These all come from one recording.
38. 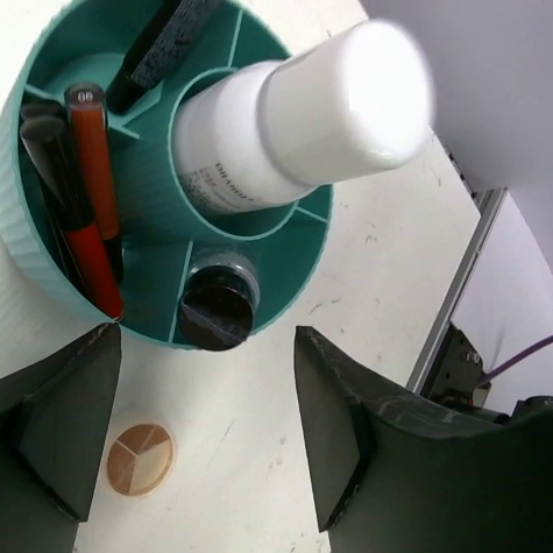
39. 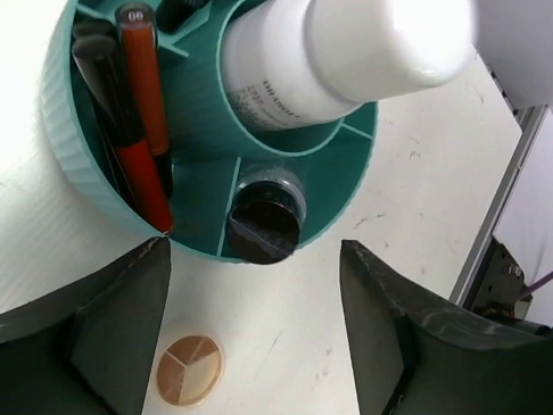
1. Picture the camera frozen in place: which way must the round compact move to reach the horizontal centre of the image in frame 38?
right
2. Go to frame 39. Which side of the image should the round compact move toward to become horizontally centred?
right
